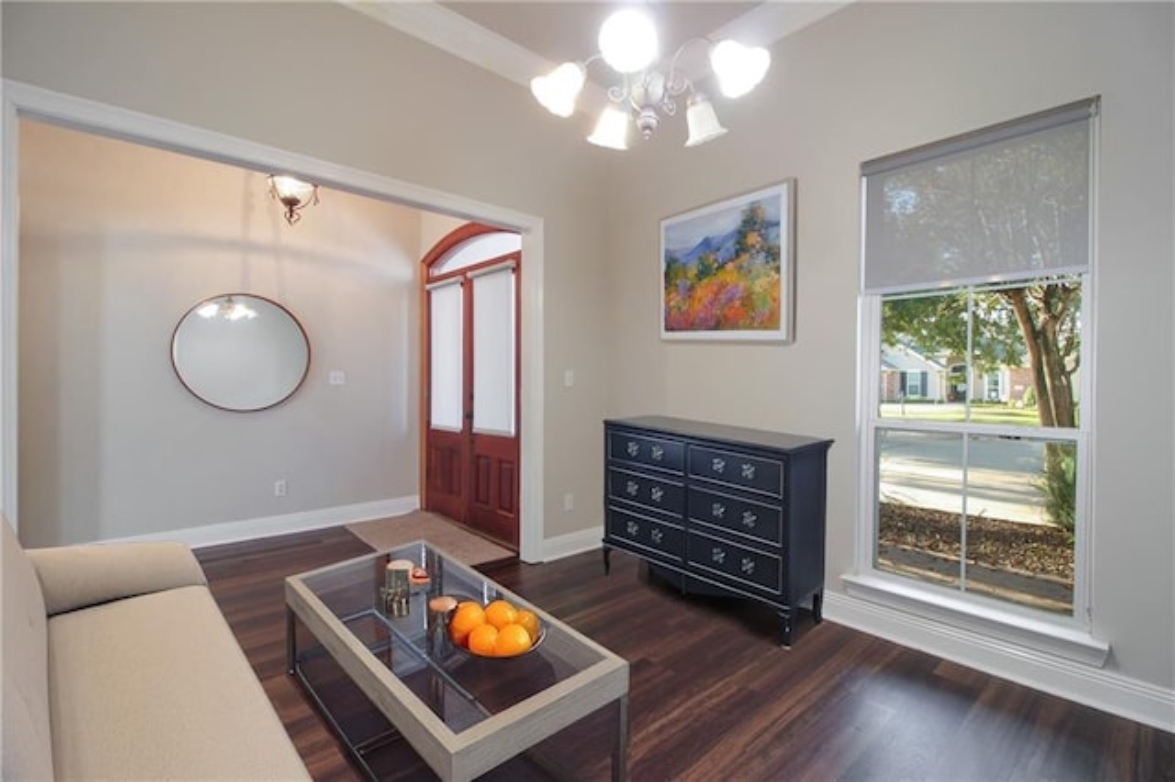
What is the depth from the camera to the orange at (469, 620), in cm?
170.5
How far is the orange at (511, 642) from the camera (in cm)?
161.8
